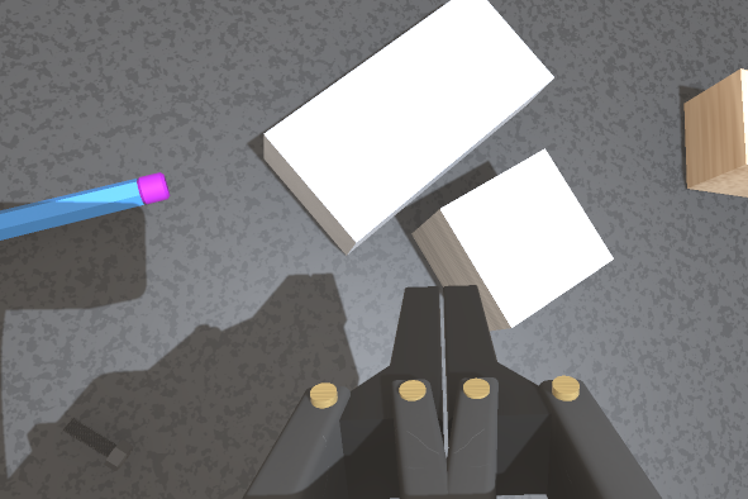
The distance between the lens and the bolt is 8.4 inches.
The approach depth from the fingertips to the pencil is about 3.0 inches.
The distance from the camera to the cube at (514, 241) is 8.8 inches.
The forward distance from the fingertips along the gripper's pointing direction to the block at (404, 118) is 4.1 inches.
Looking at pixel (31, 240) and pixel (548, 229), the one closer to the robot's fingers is pixel (548, 229).
